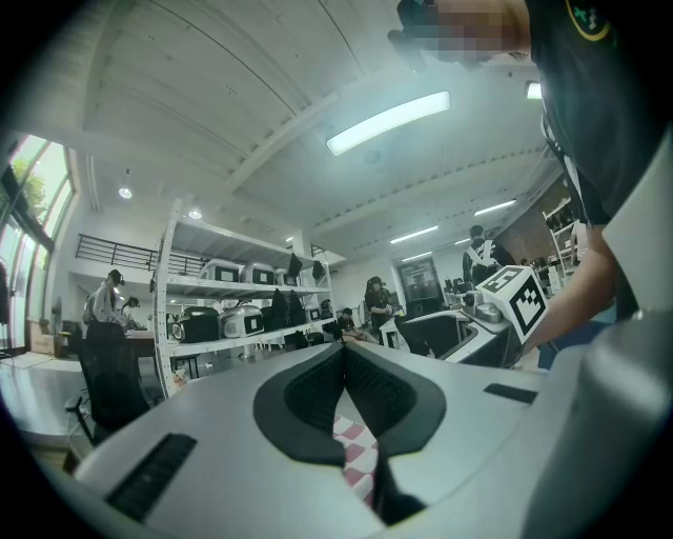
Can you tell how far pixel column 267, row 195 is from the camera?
Approx. 7.0 feet.
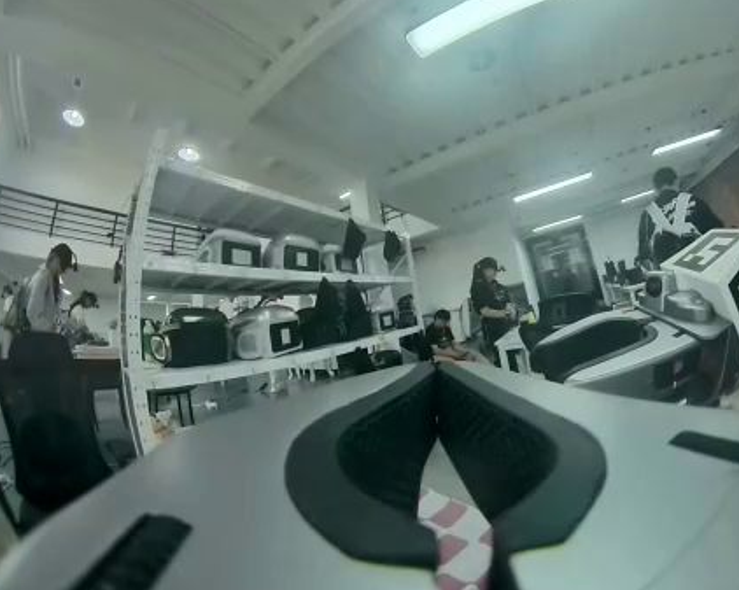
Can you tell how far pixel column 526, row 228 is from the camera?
Approx. 17.2 feet.
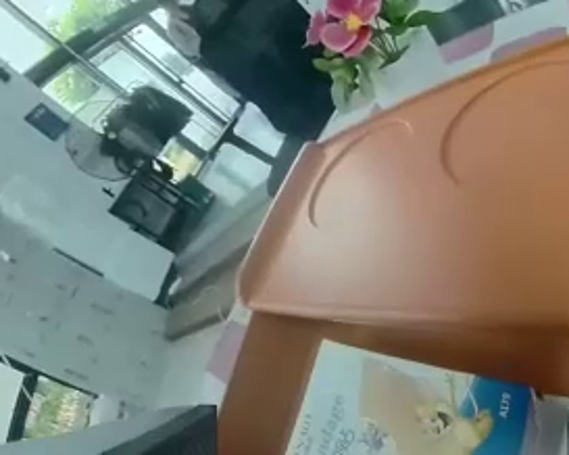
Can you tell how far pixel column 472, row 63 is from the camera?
Approx. 0.9 feet.
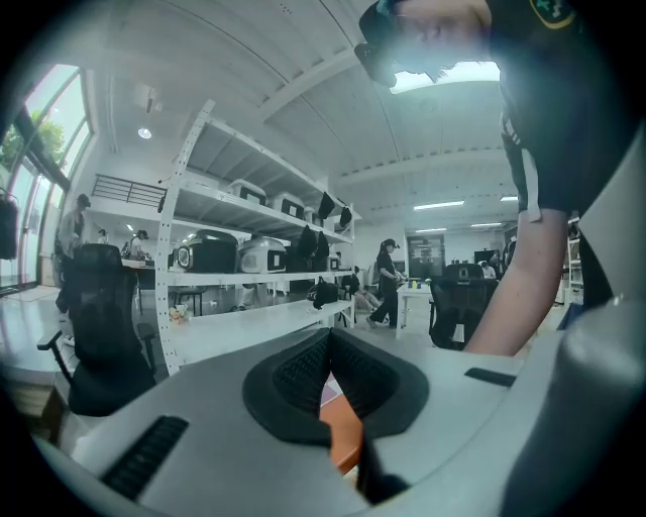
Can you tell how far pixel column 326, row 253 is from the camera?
Approx. 4.7 feet.
